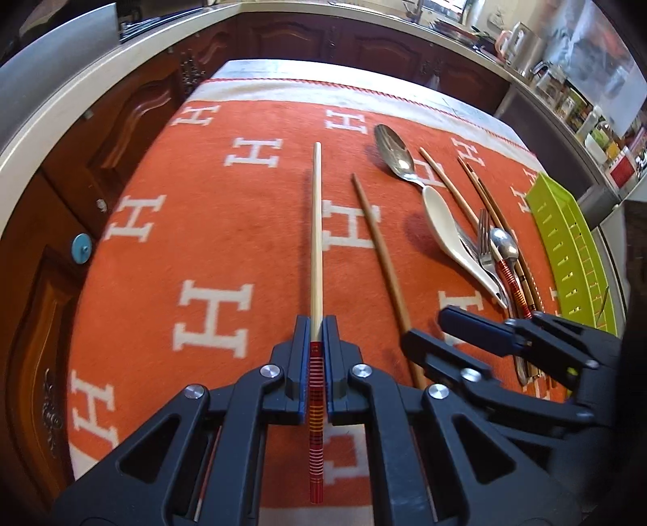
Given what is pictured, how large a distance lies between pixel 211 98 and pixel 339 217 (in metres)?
0.240

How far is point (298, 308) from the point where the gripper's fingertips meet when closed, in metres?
0.021

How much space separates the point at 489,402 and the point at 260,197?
0.621 feet

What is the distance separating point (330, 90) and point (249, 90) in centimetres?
11.3

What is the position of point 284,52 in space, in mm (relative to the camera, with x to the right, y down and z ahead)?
(-116, -712, 663)

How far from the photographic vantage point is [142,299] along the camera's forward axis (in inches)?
5.23

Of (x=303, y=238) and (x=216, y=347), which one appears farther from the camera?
(x=303, y=238)

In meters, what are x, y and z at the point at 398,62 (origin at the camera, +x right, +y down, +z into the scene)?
(0.301, -0.711, 0.687)

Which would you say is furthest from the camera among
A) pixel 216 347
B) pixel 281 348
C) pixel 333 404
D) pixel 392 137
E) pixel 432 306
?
pixel 392 137

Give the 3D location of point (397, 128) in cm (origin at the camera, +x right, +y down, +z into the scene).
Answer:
(9.8, -15.3, 26.6)

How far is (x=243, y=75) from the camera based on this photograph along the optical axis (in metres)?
0.307

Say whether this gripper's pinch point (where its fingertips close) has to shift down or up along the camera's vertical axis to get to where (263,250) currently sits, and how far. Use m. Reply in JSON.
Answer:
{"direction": "up", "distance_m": 0.038}

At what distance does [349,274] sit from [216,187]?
123 mm

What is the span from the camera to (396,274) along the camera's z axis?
0.169m

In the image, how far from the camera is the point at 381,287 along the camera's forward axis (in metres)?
0.162

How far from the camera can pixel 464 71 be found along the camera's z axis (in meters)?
0.665

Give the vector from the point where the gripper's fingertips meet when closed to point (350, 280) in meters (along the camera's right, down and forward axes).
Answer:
(0.022, -0.018, 0.031)

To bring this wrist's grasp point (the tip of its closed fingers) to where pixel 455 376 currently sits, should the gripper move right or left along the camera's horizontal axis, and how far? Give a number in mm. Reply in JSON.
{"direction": "right", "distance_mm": 61}

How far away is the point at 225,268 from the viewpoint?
15.3 cm

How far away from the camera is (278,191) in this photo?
0.189 metres

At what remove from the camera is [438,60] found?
64.7 centimetres

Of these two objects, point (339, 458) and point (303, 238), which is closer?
point (339, 458)

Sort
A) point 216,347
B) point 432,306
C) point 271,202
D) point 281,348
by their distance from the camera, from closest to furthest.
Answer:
point 281,348 < point 216,347 < point 432,306 < point 271,202

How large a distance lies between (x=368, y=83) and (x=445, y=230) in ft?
1.030

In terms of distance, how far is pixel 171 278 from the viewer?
0.471 ft

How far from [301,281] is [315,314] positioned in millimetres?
37

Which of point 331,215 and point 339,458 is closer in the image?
point 339,458
